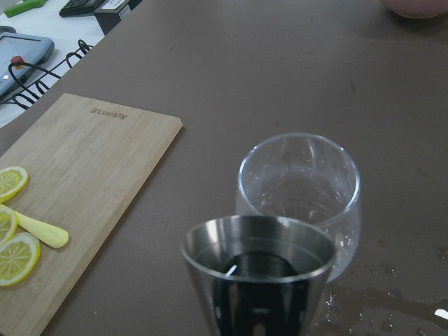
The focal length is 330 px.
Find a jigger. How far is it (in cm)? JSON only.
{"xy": [260, 269], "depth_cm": 18.7}
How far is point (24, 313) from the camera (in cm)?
33.5
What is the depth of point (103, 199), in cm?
41.1
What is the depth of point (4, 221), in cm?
40.0
